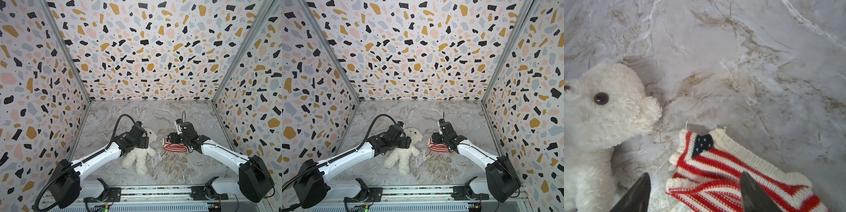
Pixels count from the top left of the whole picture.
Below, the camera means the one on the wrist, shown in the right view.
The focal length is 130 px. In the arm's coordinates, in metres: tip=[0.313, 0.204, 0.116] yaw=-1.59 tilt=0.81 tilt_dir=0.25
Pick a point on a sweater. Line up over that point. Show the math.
Sweater: pixel (723, 167)
Where the gripper would land: (712, 165)
Gap right in the image ≈ 0.015 m
Gap up in the image ≈ -0.003 m
Image right, in the arm's axes = (cos(yaw), sin(yaw)) = (cos(-1.59), sin(-1.59)) = (-0.019, -1.000)
Image up, in the arm's axes = (-sin(yaw), cos(yaw)) = (1.000, -0.019)
Move = gap right × image right + gap up × image up = 0.015 × (-0.019, -1.000) + (-0.003) × (1.000, -0.019) = (-0.003, -0.015) m
Target = tip + move = (0.313, 0.204) + (-0.003, -0.015) = (0.310, 0.189) m
Length of the move = √((-0.003)² + (-0.015)²) = 0.015 m
Already lined up (within 0.02 m)? 0.015 < 0.02, so yes
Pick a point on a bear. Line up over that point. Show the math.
Bear: pixel (583, 131)
Where the gripper would land: (712, 165)
Gap right in the image ≈ -0.154 m
Gap up in the image ≈ 0.041 m
Image right, in the arm's axes = (cos(yaw), sin(yaw)) = (cos(-1.59), sin(-1.59)) = (-0.019, -1.000)
Image up, in the arm's axes = (-sin(yaw), cos(yaw)) = (1.000, -0.019)
Move = gap right × image right + gap up × image up = -0.154 × (-0.019, -1.000) + 0.041 × (1.000, -0.019) = (0.044, 0.153) m
Target = tip + move = (0.313, 0.204) + (0.044, 0.153) = (0.357, 0.357) m
Length of the move = √(0.044² + 0.153²) = 0.159 m
Already lined up (within 0.02 m)? 0.159 ≥ 0.02, so no
